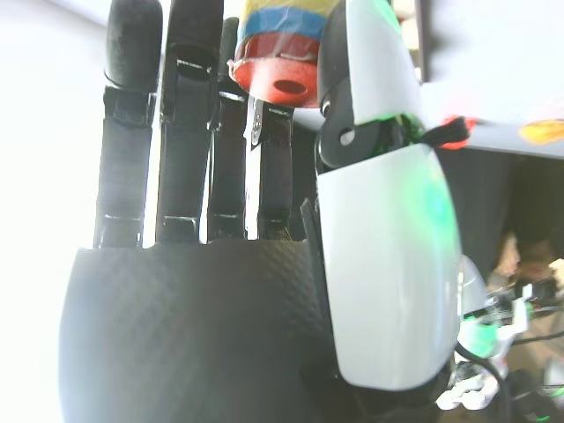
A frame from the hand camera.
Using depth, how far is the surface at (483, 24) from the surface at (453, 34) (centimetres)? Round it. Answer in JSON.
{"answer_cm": 2}
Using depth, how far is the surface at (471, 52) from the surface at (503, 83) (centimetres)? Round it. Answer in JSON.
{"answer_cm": 8}
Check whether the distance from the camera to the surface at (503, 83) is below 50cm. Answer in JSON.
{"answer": true}
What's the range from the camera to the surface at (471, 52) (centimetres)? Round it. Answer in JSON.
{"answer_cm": 20}
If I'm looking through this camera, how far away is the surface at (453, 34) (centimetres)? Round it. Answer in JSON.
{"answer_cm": 18}
